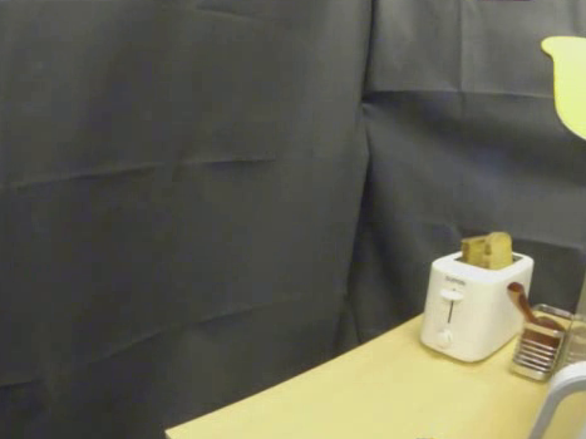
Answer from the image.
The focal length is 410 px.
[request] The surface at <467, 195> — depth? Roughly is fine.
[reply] Approx. 97 cm
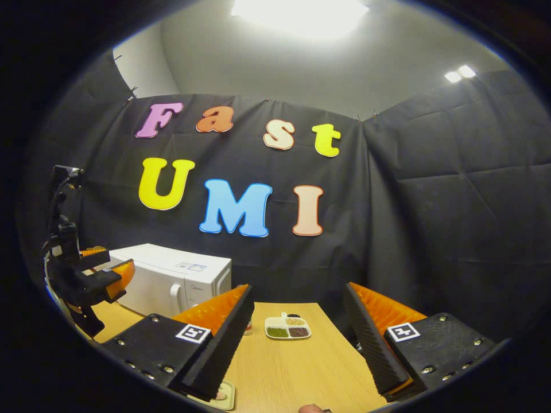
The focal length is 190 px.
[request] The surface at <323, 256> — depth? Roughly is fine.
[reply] Approx. 96 cm
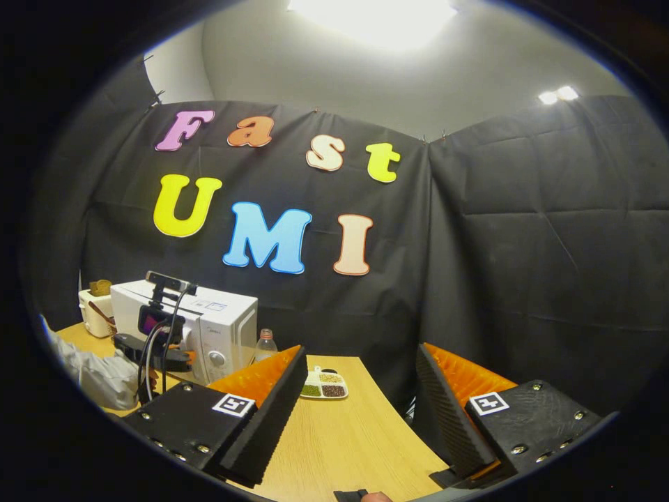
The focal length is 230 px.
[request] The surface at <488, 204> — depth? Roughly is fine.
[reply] Approx. 64 cm
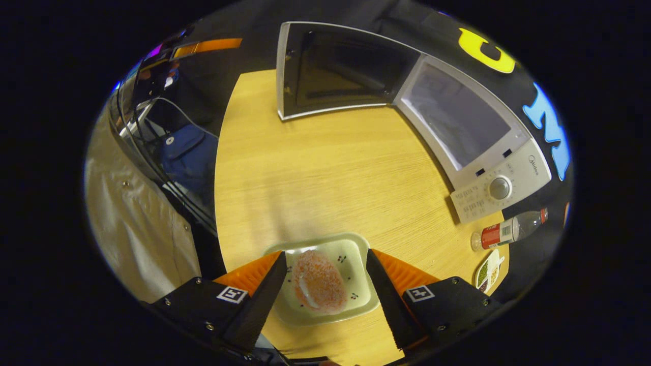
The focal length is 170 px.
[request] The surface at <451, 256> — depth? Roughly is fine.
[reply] Approx. 23 cm
